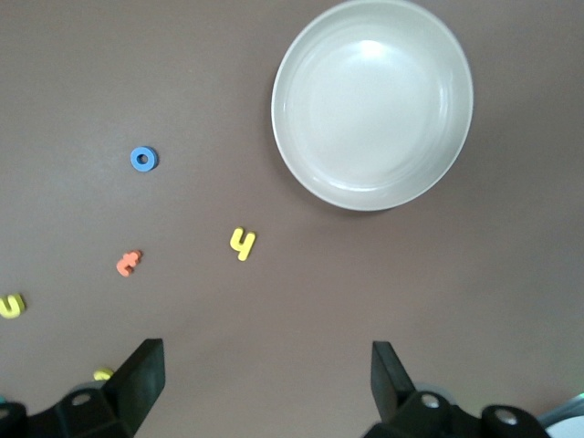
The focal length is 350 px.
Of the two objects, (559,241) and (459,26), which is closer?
(459,26)

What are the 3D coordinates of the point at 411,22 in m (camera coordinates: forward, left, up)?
(0.330, -0.110, 0.187)

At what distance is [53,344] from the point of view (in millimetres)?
422

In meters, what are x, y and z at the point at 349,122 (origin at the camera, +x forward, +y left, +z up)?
(0.364, -0.057, 0.101)

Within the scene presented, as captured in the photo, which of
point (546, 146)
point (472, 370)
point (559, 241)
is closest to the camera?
point (546, 146)

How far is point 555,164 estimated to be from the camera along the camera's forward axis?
1.268 feet

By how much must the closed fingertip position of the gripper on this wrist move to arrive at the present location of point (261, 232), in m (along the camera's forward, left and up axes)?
(0.232, 0.026, 0.047)

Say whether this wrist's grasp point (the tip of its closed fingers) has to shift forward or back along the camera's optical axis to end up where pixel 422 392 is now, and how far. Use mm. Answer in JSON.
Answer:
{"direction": "back", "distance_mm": 55}

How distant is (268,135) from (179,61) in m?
0.113

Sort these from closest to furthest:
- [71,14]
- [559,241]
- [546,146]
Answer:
[71,14], [546,146], [559,241]

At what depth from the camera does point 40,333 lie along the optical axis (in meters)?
0.418

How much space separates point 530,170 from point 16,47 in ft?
1.785

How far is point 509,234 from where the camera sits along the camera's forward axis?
406 mm

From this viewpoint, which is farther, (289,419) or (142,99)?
(289,419)

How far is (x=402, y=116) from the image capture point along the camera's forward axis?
365 millimetres

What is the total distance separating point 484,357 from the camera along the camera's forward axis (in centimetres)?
44.8

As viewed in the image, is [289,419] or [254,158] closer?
[254,158]

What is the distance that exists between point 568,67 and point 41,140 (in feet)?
1.803

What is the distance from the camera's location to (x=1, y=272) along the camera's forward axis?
0.397 m

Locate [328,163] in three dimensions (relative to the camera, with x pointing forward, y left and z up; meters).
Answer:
(0.372, -0.035, 0.060)

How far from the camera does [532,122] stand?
1.228 ft

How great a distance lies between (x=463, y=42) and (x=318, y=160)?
186mm

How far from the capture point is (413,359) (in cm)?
44.5

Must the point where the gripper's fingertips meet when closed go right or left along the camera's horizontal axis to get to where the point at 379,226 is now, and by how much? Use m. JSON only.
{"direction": "right", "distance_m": 0.106}

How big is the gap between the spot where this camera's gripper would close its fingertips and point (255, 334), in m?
0.278

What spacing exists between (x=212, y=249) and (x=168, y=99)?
165 millimetres

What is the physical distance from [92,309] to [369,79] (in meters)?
0.403
